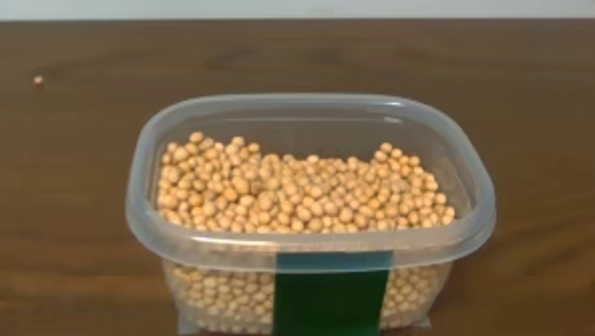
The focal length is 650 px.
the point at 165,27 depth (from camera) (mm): 593
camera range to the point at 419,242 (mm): 265
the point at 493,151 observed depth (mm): 449
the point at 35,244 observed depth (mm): 353
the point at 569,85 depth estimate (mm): 532
